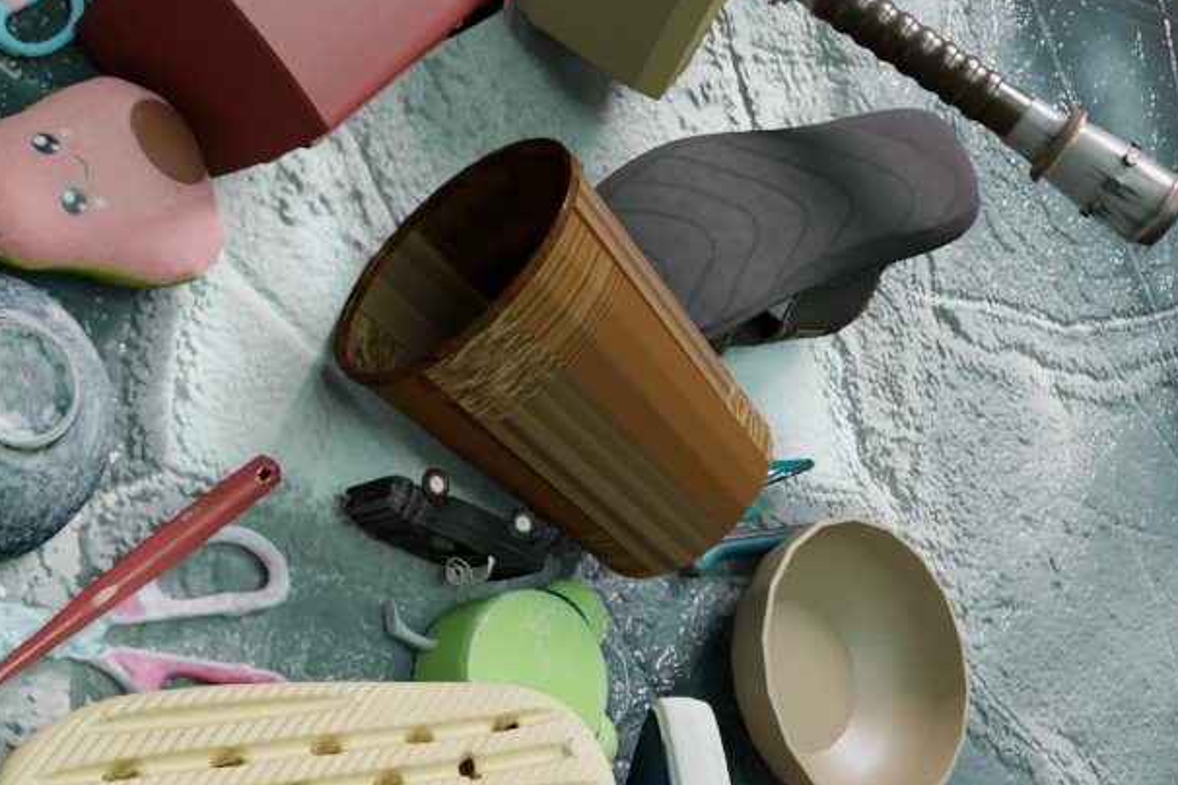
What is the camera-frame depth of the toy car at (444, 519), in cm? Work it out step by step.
Edges: (356, 484), (541, 570)
Actual size across the view: about 8.9 cm
Size in the image = sqrt((541 - 356)^2 + (570 - 484)^2) = 204 px
Focal length: about 1780 px
Distance = focal length * actual size / size in the image = 1780 * 8.9 / 204 = 77.7 cm
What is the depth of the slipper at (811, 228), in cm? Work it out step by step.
Edges: (621, 226), (976, 175)
Actual size across the view: about 18.5 cm
Size in the image = sqrt((976 - 621)^2 + (226 - 175)^2) = 359 px
Distance = focal length * actual size / size in the image = 1780 * 18.5 / 359 = 91.7 cm
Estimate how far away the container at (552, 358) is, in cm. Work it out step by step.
Edges: (409, 213), (730, 533)
Actual size across the view: about 20.1 cm
Size in the image = sqrt((730 - 409)^2 + (533 - 213)^2) = 453 px
Distance = focal length * actual size / size in the image = 1780 * 20.1 / 453 = 79.0 cm
